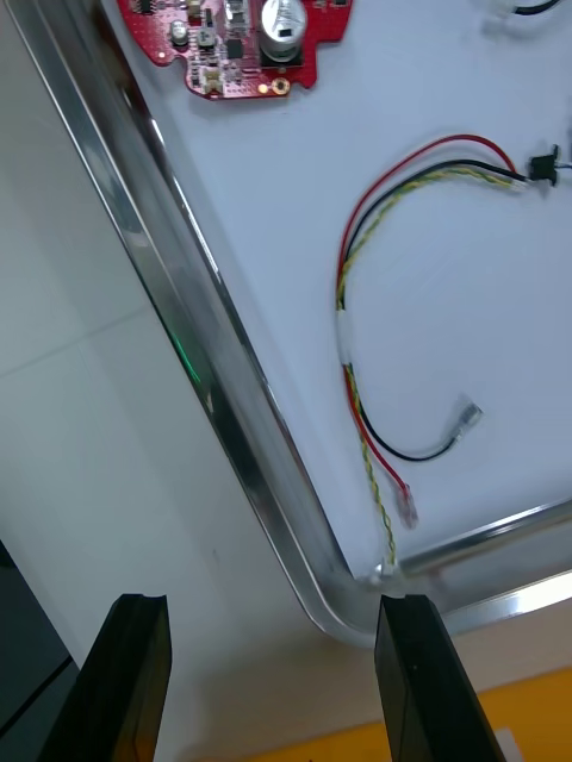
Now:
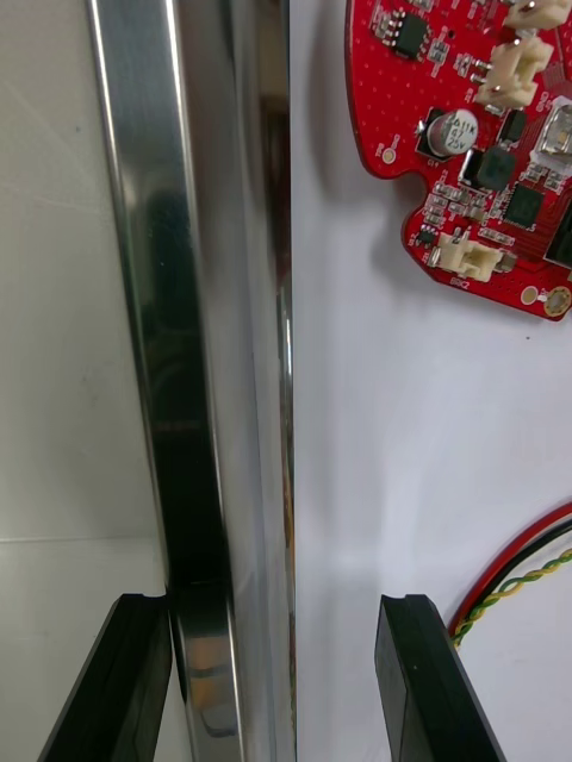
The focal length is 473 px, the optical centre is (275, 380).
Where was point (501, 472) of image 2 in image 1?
[312, 193]
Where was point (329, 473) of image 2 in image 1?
[221, 229]
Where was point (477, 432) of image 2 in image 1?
[286, 175]
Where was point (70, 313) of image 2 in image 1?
[74, 198]
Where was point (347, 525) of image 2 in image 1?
[244, 257]
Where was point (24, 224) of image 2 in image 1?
[43, 164]
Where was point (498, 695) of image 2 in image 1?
[397, 347]
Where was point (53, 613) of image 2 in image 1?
[120, 375]
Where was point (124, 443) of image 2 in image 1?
[119, 255]
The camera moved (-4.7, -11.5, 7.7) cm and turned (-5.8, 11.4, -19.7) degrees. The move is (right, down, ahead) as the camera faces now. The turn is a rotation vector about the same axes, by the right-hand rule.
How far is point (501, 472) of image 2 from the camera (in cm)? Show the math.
Match in image 1: (312, 193)
Lens distortion: small
Corrected for the turn = (312, 193) rotated by (5.8, -11.4, 19.7) degrees = (291, 146)
Shift in y = 146 − 472 = -326 px
Pixels from centre = 146 − 380 = -234 px
Depth = (focal length × move down − pixels from centre × move ahead) ÷ shift = (473 × (-11.5) − (-234) × 7.7) ÷ (-326) = (-5439.5 − (-1801.8)) ÷ (-326) = -3637.7 ÷ (-326) = 11.2 cm
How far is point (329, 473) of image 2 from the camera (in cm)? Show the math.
Match in image 1: (221, 229)
Lens distortion: small
Corrected for the turn = (221, 229) rotated by (5.8, -11.4, 19.7) degrees = (188, 142)
Shift in y = 142 − 473 = -331 px
Pixels from centre = 142 − 380 = -238 px
Depth = (focal length × move down − pixels from centre × move ahead) ÷ shift = (473 × (-11.5) − (-238) × 7.7) ÷ (-331) = (-5439.5 − (-1832.6)) ÷ (-331) = -3606.9 ÷ (-331) = 10.9 cm
